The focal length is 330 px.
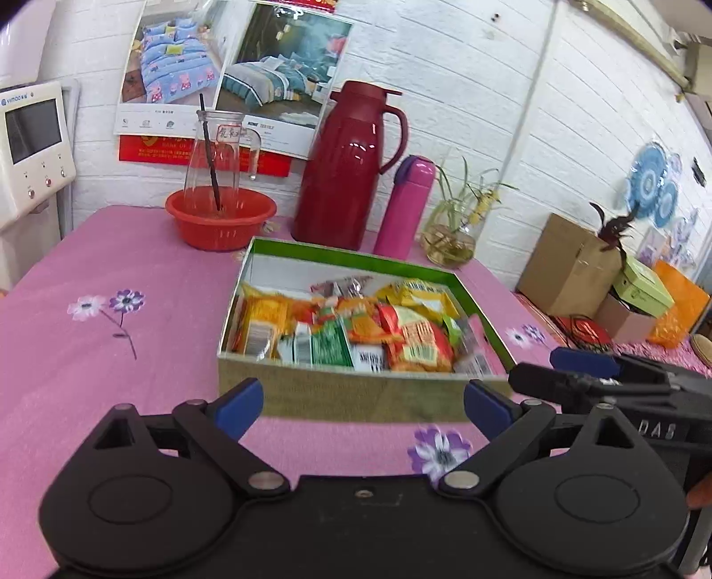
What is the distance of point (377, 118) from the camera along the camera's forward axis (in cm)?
48.4

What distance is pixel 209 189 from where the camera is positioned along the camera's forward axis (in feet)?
1.51

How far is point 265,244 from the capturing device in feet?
1.27

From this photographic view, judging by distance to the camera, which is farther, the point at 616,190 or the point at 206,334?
the point at 616,190

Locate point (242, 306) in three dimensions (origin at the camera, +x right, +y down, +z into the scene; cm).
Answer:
(-10.9, 0.1, 28.5)

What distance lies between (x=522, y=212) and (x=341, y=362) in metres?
0.72

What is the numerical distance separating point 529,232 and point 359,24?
0.66 metres

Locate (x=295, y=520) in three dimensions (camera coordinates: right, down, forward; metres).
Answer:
(-0.012, 0.037, 0.047)

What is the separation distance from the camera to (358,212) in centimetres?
55.7

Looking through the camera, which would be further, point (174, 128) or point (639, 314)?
point (639, 314)

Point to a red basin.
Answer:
(220, 216)

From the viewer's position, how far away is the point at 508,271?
86.6 cm

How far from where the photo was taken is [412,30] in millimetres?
468

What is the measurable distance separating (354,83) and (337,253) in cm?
29.4

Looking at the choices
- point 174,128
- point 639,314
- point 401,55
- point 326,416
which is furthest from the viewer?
point 639,314

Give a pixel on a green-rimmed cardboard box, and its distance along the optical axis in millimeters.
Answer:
(356, 394), 257 millimeters

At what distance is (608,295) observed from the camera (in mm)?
816

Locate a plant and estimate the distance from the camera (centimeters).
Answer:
[450, 238], 63.4 centimeters

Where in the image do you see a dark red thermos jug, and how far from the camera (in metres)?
(345, 172), 0.509 metres

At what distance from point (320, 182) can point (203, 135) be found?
208mm

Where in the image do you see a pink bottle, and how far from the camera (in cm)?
(403, 209), 52.6 cm

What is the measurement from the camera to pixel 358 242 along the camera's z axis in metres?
0.60
